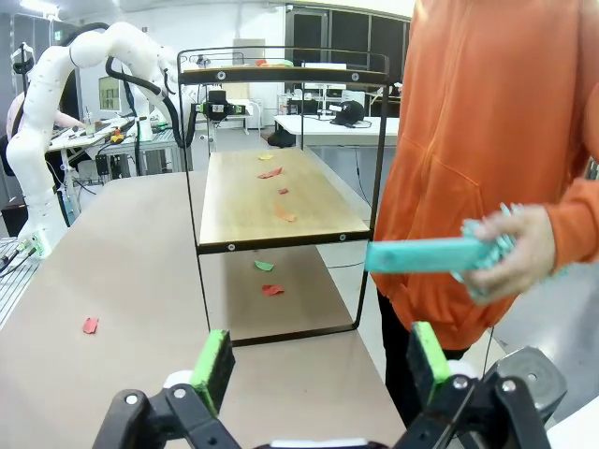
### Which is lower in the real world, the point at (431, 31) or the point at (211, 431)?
The point at (211, 431)

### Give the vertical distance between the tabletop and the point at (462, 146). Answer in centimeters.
23.9 centimeters

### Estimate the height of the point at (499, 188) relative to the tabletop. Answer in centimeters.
19.3 centimeters

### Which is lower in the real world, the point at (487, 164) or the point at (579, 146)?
The point at (487, 164)

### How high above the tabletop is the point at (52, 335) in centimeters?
0.0 centimeters

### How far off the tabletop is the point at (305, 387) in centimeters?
0.0 centimeters

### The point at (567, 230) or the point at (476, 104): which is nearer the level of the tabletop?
The point at (567, 230)

